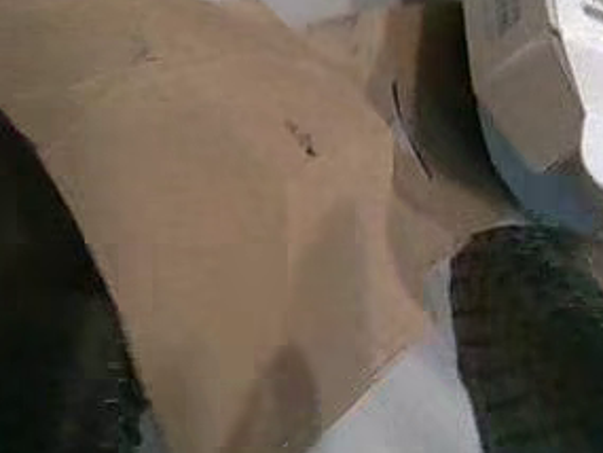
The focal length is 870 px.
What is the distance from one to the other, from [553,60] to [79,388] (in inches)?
4.24

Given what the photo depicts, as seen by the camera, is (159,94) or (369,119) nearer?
(159,94)

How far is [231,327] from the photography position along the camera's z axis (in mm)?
105

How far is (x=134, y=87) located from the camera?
0.328 ft

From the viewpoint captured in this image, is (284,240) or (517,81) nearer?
(284,240)

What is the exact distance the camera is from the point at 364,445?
0.131 metres

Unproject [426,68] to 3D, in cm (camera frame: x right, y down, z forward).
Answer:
(2.6, -3.4, 18.8)

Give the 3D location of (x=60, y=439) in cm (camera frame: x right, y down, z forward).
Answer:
(-2.0, 1.8, 7.1)

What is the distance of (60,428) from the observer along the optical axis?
72 millimetres

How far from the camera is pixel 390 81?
0.571 ft

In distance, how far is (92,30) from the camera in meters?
0.102

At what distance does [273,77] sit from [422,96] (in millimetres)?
63

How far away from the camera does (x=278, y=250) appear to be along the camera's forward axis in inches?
4.41

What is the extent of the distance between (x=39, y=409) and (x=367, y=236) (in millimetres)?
74

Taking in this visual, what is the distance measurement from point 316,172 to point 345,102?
0.035 meters

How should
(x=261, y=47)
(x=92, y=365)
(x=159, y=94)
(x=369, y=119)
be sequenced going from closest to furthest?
(x=92, y=365) → (x=159, y=94) → (x=261, y=47) → (x=369, y=119)

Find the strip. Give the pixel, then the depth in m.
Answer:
(221, 231), 0.105 m

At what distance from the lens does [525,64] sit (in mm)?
159
